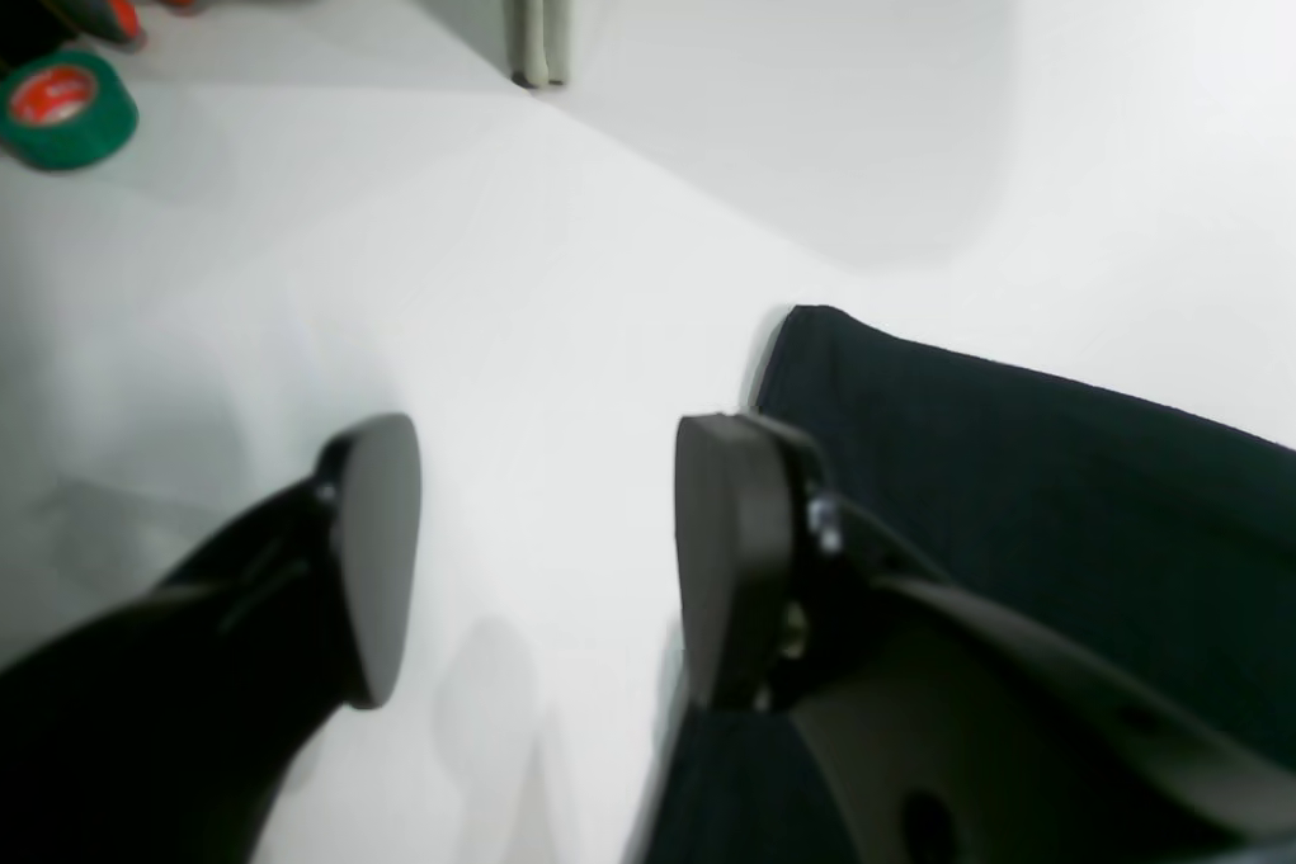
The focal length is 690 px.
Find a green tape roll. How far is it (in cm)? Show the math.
Pixel: (62, 112)
Edge pixels: (1, 143), (121, 83)
Span in pixels = sqrt((121 - 1)^2 + (143 - 83)^2) = 134 px
True span: about 5.8 cm
Depth = focal length * true span / span in pixels = 690 * 5.8 / 134 = 29.9 cm
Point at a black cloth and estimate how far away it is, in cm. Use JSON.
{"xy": [1139, 524], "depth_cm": 20.6}
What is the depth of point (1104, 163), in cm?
25.9
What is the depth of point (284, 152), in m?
0.30
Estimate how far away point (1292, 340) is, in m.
0.22
